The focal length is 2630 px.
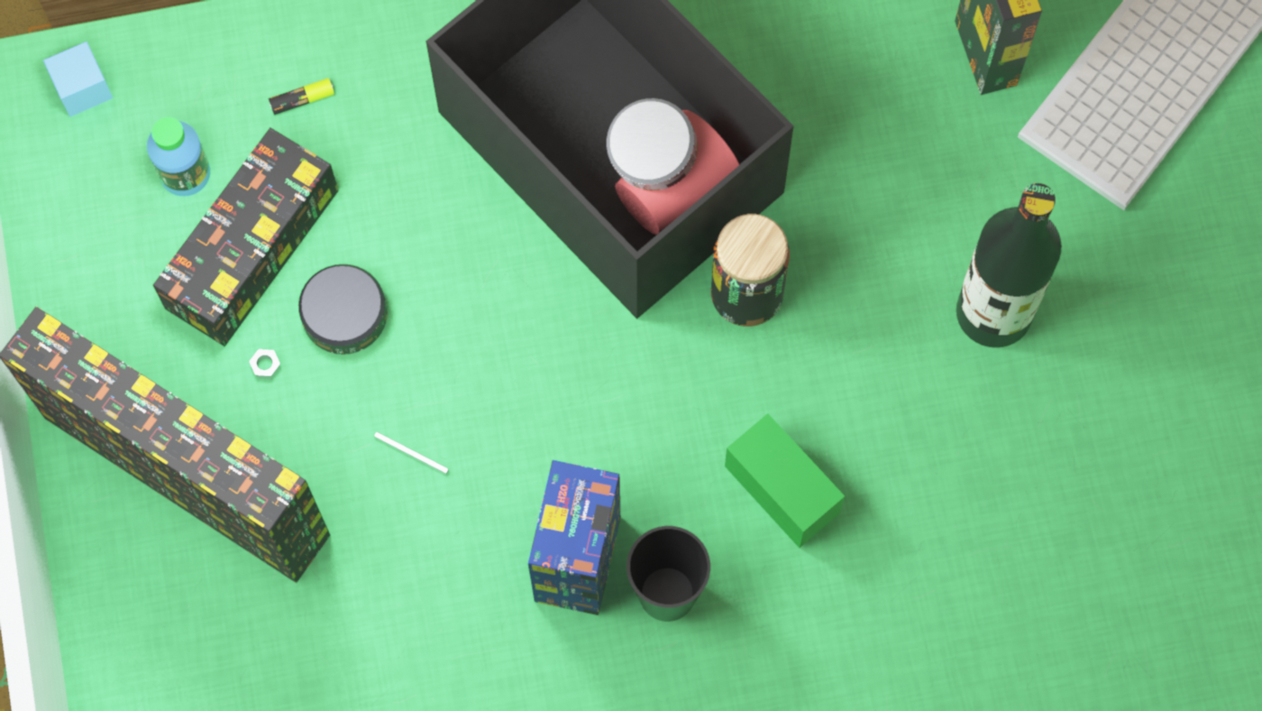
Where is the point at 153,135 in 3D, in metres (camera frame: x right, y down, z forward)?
(-0.462, -0.213, 2.543)

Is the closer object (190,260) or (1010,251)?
(1010,251)

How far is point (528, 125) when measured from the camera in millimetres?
2657

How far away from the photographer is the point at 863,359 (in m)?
2.581

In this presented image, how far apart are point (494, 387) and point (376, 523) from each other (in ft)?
0.581

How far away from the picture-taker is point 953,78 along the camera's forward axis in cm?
267.6

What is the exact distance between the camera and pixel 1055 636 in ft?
8.183

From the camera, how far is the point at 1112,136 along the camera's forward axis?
8.650 ft

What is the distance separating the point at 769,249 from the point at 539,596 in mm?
393

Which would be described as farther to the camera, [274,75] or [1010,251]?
[274,75]

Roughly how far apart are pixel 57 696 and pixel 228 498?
27.4 cm

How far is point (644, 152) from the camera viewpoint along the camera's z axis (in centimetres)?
252.0

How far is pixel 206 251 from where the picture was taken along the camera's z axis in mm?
2541

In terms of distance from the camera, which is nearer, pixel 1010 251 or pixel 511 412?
pixel 1010 251

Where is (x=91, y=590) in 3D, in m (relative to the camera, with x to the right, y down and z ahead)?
(-0.516, 0.225, 2.510)

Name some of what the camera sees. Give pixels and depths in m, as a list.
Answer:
- keyboard (1139, 89): 2.653 m
- box (997, 39): 2.544 m

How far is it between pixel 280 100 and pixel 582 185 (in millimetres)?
317

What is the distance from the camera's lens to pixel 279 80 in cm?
267.6
